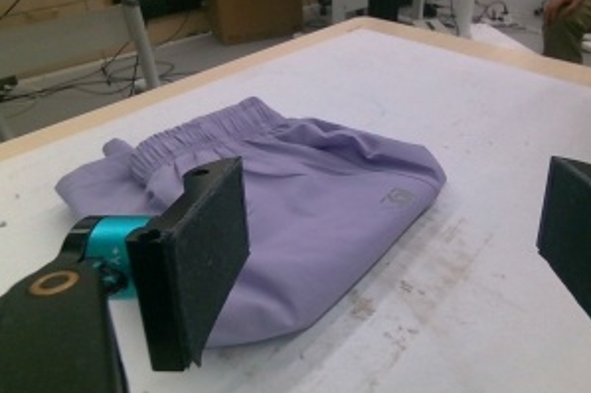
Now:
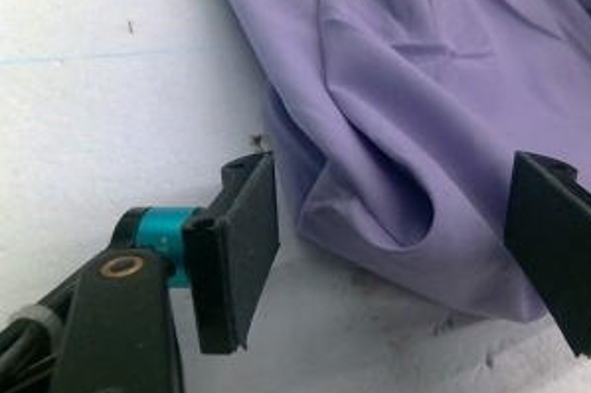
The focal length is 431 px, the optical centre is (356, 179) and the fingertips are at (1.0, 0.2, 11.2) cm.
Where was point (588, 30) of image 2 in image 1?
[321, 157]
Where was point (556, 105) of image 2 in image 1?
[307, 213]
